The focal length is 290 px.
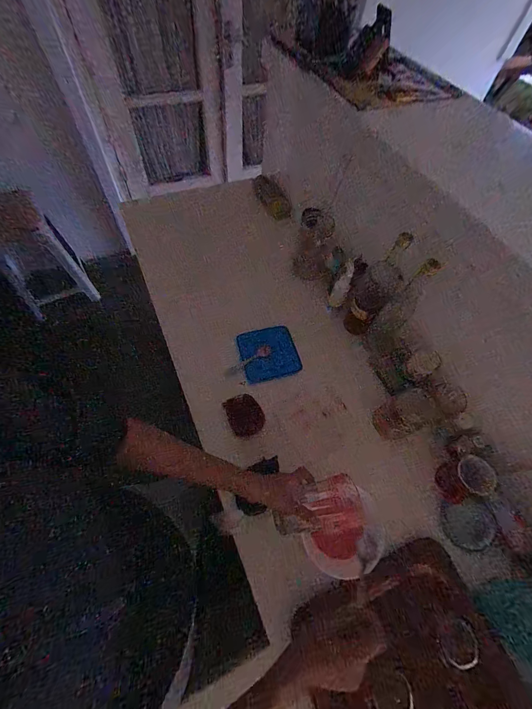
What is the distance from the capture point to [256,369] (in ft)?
2.293

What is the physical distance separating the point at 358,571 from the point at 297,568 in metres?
0.099

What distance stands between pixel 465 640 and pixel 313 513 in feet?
0.928

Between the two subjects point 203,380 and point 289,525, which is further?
point 203,380

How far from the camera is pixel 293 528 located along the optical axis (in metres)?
0.527

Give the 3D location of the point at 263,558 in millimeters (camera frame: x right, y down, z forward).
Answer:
(-4, 350, 503)

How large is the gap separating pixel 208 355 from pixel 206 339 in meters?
0.040

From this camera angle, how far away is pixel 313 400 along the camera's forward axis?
702 mm

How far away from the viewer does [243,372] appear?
0.695 metres

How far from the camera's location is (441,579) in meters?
0.514

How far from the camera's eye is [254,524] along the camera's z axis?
530 millimetres

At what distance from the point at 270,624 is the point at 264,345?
0.513 meters

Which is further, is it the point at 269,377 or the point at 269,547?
the point at 269,377

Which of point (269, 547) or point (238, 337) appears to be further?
point (238, 337)

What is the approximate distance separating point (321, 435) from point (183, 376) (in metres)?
0.353

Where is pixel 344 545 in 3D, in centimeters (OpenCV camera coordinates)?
(13.3, 32.4, 49.7)

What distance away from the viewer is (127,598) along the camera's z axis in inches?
14.62

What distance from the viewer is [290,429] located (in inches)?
26.95

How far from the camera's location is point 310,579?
0.490 m

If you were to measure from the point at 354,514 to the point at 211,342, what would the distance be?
457mm

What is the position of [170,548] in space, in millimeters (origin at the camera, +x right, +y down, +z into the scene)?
(-137, 279, 421)
